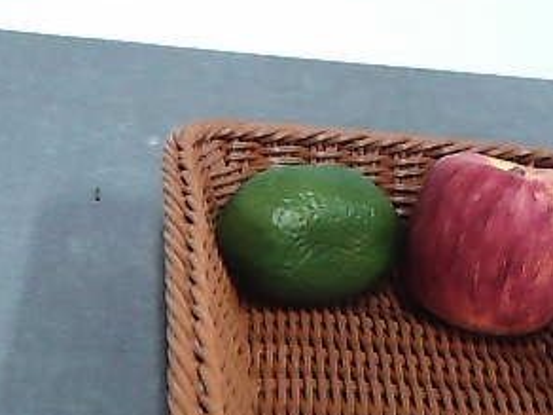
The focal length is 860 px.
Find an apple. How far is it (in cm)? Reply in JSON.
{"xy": [500, 235], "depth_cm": 32.6}
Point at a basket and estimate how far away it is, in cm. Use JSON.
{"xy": [266, 381], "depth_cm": 32.2}
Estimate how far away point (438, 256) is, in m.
0.342
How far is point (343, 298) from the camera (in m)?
0.361
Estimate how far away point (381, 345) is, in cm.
35.3
